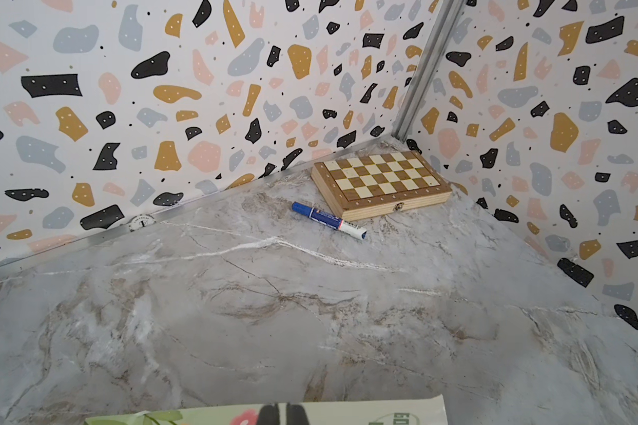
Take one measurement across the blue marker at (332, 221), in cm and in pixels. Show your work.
Actual size ≈ 12.9 cm
Endpoints: (292, 204), (365, 235)
Size in the image = √((365 - 292)² + (235 - 204)²) = 79 px
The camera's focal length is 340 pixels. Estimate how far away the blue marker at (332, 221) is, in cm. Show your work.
Depth = focal length · actual size / size in the image = 340 · 12.9 / 79 = 55.5 cm
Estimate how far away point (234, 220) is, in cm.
55.3
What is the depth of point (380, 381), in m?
0.425
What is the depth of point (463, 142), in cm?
73.8
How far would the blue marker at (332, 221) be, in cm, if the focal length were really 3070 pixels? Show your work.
Depth = focal length · actual size / size in the image = 3070 · 12.9 / 79 = 501.3 cm
